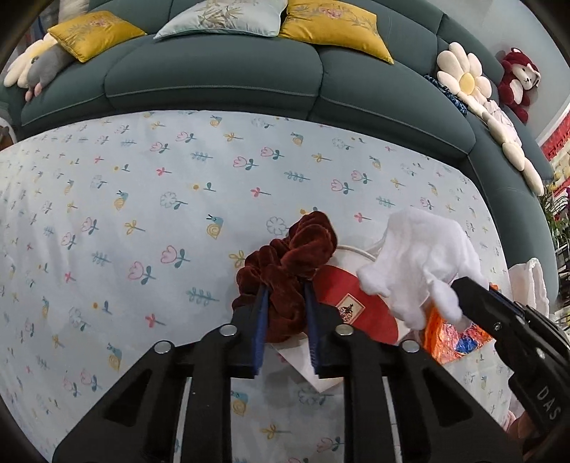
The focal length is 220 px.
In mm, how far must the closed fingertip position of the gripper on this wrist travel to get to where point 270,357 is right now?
53

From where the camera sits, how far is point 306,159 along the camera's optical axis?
0.219 meters

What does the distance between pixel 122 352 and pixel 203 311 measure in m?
0.077

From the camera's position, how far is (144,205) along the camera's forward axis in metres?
0.163

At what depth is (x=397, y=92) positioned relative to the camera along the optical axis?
0.522 m

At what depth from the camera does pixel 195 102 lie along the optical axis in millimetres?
521

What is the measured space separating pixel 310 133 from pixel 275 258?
175 mm

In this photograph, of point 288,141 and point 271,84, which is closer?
point 288,141

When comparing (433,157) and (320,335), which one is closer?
(320,335)

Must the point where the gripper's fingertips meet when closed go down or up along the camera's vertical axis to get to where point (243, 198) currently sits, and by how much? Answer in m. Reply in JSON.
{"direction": "up", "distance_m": 0.064}

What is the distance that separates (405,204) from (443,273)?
14.1cm

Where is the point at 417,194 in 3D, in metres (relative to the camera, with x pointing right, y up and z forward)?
(0.163, 0.046, 0.234)

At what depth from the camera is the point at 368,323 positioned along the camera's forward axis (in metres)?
0.118

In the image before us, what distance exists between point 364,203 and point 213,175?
148 millimetres

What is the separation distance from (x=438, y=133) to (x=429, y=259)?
2.509 feet

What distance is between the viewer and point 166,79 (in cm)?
44.1

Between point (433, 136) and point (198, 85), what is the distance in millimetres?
779

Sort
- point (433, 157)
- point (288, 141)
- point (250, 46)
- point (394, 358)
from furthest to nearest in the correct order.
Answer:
point (433, 157)
point (250, 46)
point (288, 141)
point (394, 358)

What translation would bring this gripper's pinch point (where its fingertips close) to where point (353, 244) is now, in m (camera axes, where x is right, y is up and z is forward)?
(0.059, 0.024, 0.054)

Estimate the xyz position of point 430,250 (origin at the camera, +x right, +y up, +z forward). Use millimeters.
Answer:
(84, -11, 107)

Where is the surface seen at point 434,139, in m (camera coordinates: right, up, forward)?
(0.541, 0.335, 0.612)

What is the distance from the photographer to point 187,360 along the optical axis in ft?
0.211

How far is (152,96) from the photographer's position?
1.535ft

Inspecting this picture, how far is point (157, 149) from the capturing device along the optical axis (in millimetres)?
192

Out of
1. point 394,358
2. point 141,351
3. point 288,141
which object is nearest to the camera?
point 394,358

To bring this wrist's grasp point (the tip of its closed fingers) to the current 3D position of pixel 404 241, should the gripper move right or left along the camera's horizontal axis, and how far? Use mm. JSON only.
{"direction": "right", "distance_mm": 72}

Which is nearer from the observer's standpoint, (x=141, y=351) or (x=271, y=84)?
(x=141, y=351)
